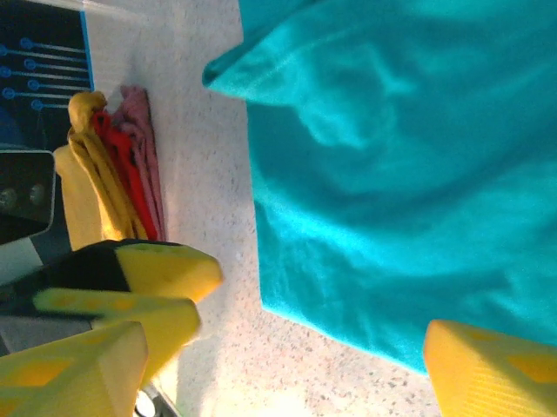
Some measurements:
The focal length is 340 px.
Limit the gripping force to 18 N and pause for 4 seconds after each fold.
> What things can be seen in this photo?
Teal cloth, folded colored fabrics, yellow gripper fingers, speckled surface, dark panel
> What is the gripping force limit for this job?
The gripping force limit is 18 N.
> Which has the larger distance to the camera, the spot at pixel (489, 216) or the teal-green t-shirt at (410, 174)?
The teal-green t-shirt at (410, 174)
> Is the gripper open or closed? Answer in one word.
Open
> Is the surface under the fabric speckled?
Yes, the surface has a speckled pattern.
